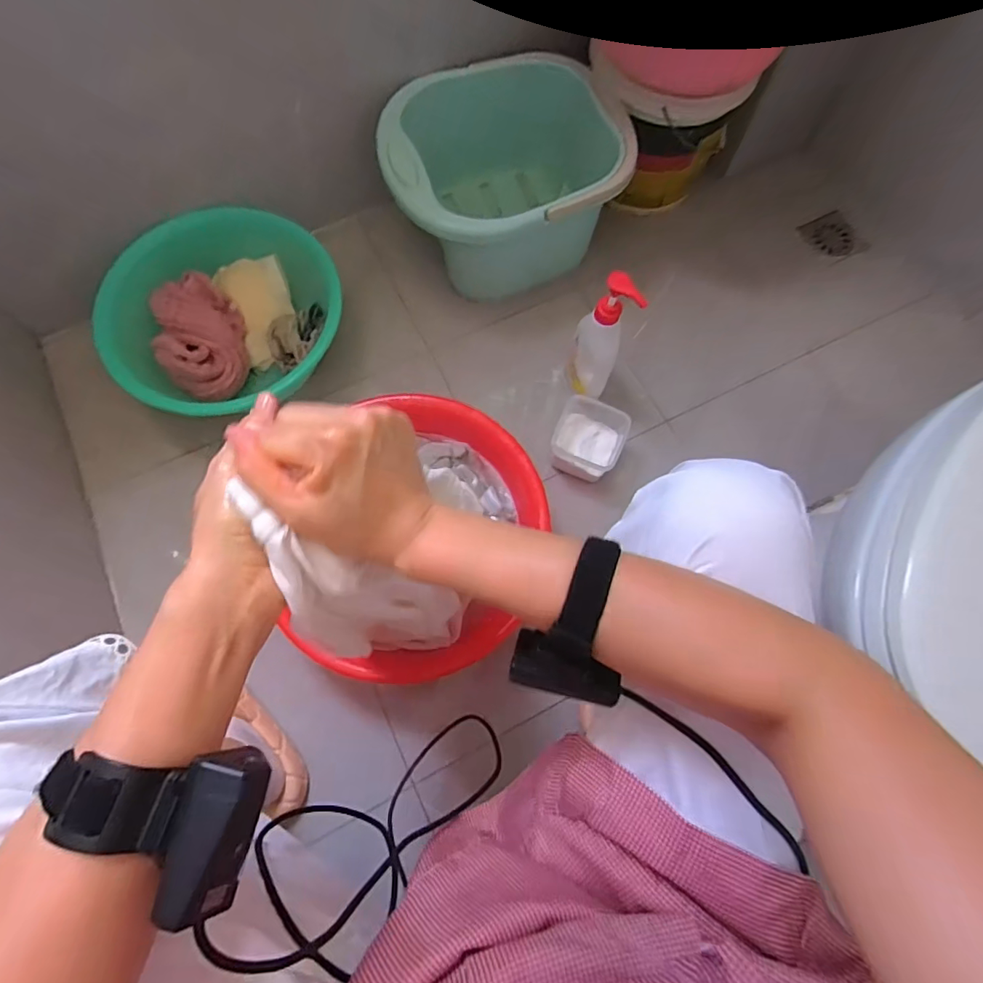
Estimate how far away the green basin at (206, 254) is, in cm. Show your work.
Edges: (91, 311), (342, 311)
Real span ≈ 40.2 cm
Span in pixels = 342 - 91 = 251 px
Focal length ≈ 510 px
Distance = focal length × real span / span in pixels = 510 × 40.2 / 251 = 81.7 cm
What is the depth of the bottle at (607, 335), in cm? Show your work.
Edges: (631, 279), (574, 390)
Real span ≈ 18.7 cm
Span in pixels = √((631 - 574)² + (390 - 279)²) = 125 px
Distance = focal length × real span / span in pixels = 510 × 18.7 / 125 = 76.3 cm
